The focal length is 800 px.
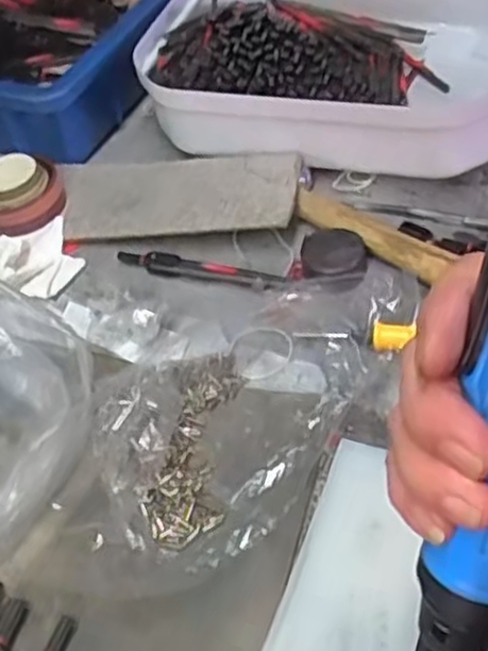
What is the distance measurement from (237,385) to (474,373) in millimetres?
232

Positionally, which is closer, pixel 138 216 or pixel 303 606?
pixel 303 606

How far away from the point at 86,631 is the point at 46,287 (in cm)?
22.6

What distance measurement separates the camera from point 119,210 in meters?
0.55

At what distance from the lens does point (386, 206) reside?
1.719 ft

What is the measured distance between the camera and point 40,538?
0.40 m

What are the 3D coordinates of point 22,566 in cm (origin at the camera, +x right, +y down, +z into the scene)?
(-10.4, 11.4, 39.2)

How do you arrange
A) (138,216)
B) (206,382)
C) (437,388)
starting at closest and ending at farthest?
(437,388) → (206,382) → (138,216)

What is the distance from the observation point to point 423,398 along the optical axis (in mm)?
227

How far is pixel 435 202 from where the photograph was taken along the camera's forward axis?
517mm

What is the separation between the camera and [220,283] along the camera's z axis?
0.50 m

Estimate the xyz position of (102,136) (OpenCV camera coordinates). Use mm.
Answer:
(-112, -150, 629)

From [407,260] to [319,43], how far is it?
0.22m

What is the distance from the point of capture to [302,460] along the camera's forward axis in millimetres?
402

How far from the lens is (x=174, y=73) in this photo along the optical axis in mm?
575

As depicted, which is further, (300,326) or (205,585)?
(300,326)

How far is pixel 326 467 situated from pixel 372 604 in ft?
0.25

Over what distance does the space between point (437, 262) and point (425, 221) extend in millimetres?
52

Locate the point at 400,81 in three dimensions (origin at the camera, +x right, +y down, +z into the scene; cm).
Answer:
(12.1, -18.9, 60.1)

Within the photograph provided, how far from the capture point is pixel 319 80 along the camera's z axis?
0.59 meters

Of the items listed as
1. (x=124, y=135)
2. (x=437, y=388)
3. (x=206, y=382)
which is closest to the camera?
(x=437, y=388)

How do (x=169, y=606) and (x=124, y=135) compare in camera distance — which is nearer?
(x=169, y=606)

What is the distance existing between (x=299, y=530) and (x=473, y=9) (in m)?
0.45
